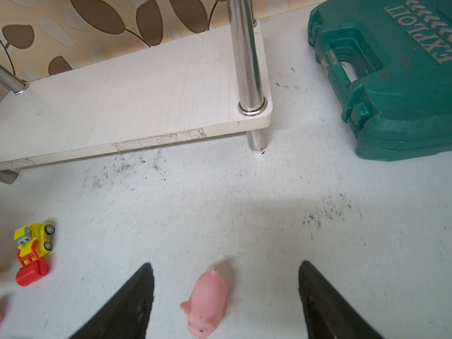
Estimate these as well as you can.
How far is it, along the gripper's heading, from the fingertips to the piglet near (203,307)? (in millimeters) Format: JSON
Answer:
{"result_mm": 33}
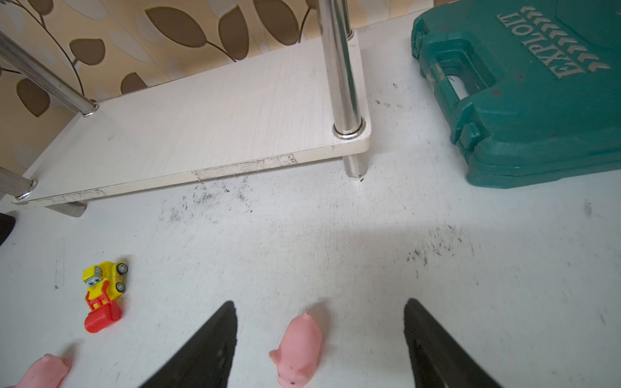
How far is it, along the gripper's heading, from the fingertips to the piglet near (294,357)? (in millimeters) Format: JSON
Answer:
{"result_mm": 32}
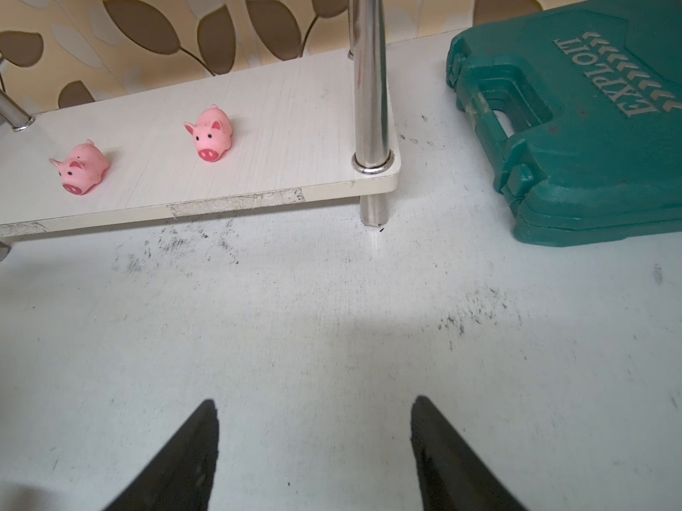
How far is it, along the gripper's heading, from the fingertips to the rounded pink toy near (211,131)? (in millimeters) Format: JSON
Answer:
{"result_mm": 209}
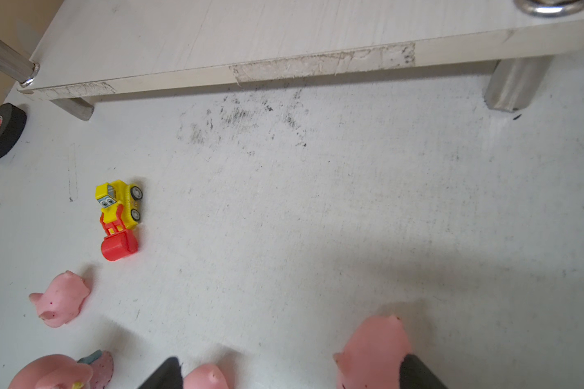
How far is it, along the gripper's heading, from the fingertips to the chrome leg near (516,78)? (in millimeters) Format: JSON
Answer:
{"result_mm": 112}
